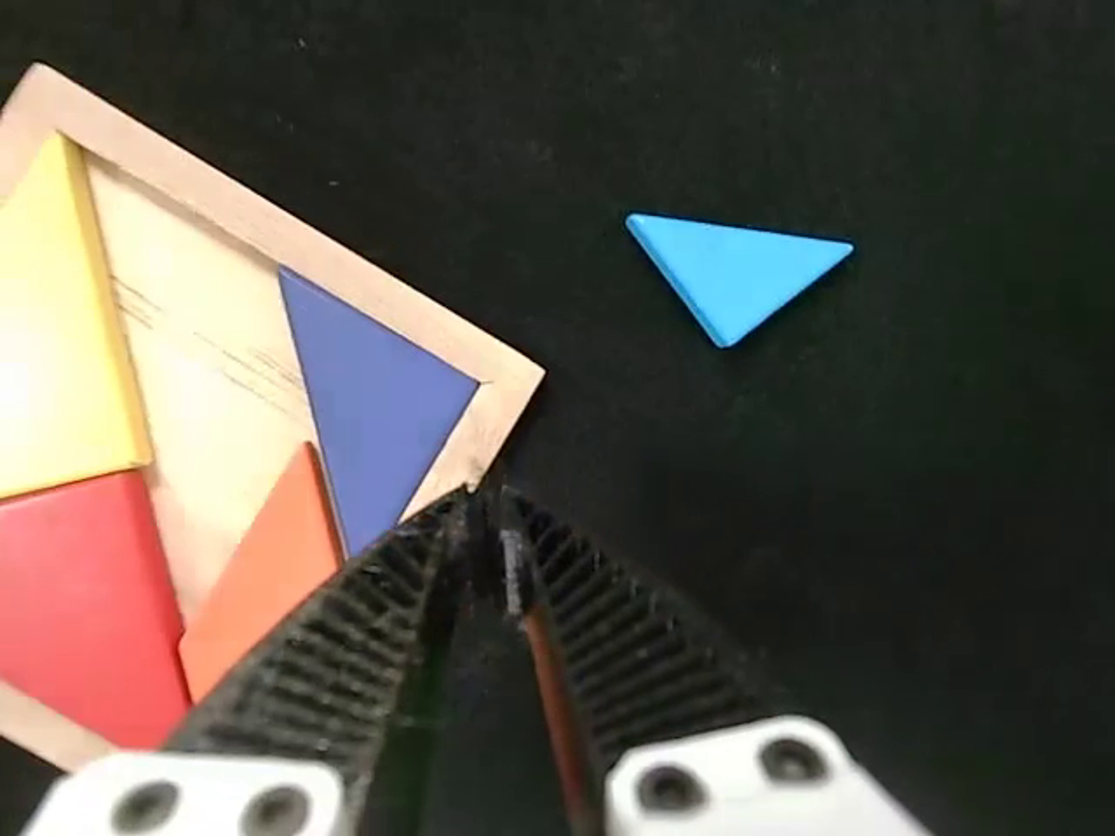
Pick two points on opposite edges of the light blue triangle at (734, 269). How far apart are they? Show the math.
True size ≈ 2.5 cm
Opposite edges: (723, 348), (740, 227)
Apparent size = √((740 - 723)² + (348 - 227)²) = 122 px
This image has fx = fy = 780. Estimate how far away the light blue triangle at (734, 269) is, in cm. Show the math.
Distance = focal length × true size / apparent size = 780 × 2.5 / 122 = 16.0 cm
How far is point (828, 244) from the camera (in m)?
0.164
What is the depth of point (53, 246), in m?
0.154
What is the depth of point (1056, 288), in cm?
17.2
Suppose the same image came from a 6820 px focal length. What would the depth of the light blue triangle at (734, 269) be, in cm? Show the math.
Distance = focal length × true size / apparent size = 6820 × 2.5 / 122 = 139.8 cm
